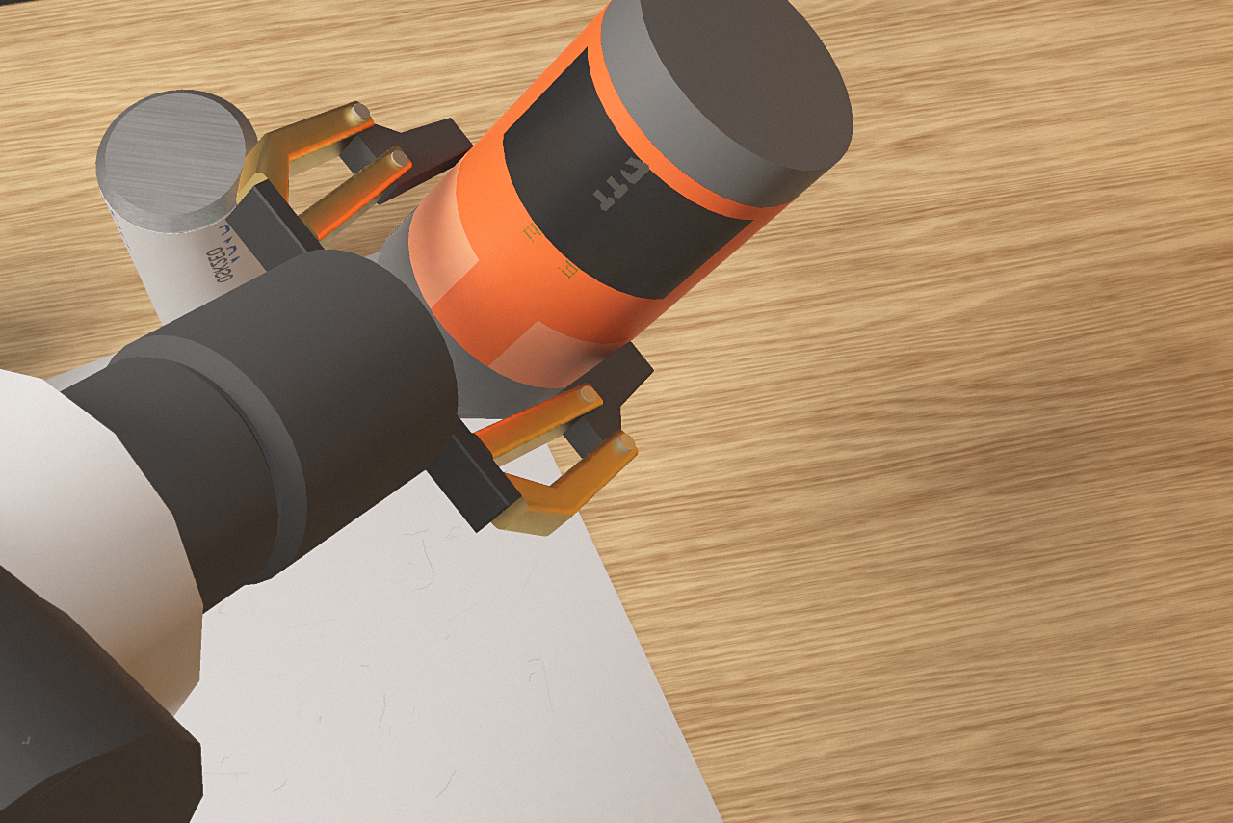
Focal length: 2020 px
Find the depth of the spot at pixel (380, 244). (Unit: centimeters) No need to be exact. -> 79 cm
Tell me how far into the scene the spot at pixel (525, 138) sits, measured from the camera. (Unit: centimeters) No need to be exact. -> 48 cm
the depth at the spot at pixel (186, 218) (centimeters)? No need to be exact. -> 64 cm
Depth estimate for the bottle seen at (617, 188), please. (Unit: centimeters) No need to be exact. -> 47 cm
